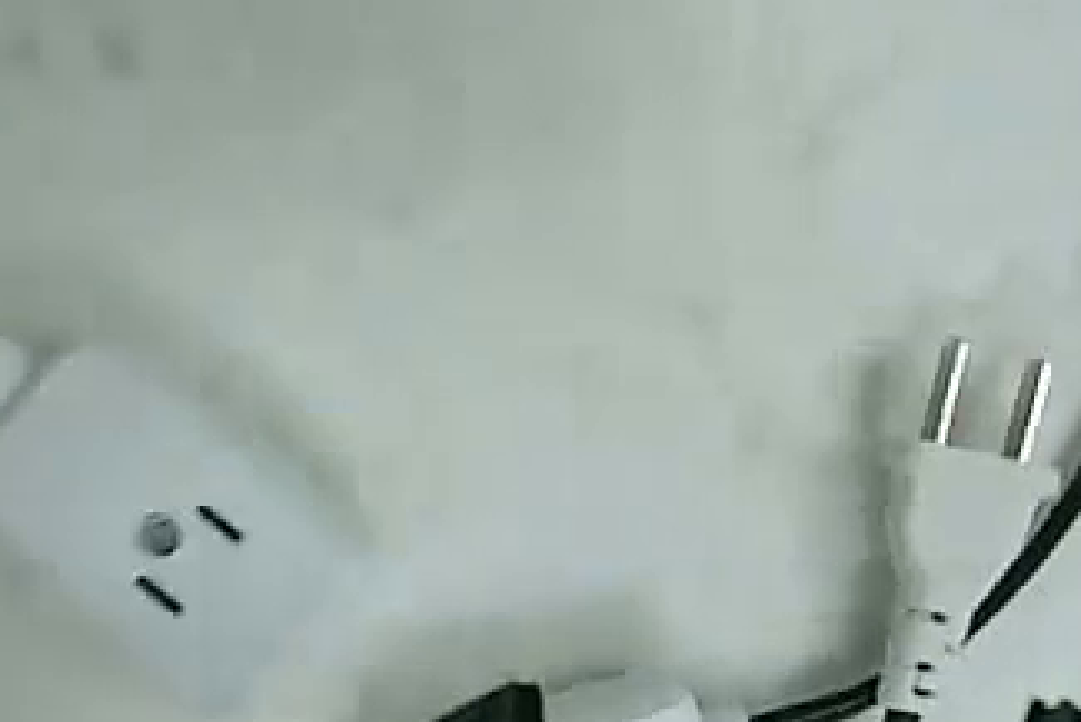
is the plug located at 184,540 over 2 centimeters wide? yes
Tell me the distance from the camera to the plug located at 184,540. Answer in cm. 21.0
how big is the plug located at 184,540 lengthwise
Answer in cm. 5.0
